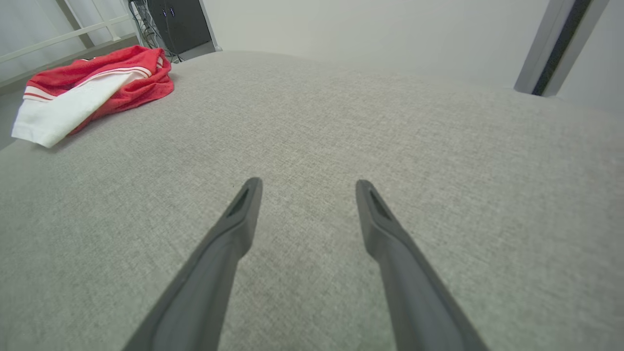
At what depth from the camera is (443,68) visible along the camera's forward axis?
503 mm

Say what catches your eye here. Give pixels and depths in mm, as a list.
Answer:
- garment [92,87]: 274 mm

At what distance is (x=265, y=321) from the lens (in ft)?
0.328

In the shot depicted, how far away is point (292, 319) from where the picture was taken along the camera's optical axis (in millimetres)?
99

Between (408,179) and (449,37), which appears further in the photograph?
(449,37)

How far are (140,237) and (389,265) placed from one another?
14.4 cm

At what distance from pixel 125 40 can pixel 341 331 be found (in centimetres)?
288.2

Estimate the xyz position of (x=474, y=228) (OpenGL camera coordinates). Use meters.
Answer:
(0.083, -0.028, -0.119)

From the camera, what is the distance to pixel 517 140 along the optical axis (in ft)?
0.544

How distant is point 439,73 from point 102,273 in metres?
0.611

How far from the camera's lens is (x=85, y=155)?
22.2 centimetres

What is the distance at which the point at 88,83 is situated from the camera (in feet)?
0.927

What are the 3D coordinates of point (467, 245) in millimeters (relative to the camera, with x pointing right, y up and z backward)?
(75, -35, -113)

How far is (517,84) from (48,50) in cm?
308.9

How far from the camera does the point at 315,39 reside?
65.6 centimetres

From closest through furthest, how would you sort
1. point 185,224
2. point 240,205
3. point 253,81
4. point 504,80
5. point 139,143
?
point 240,205 → point 185,224 → point 139,143 → point 253,81 → point 504,80

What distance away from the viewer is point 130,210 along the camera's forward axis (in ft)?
0.517

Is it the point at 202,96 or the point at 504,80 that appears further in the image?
the point at 504,80
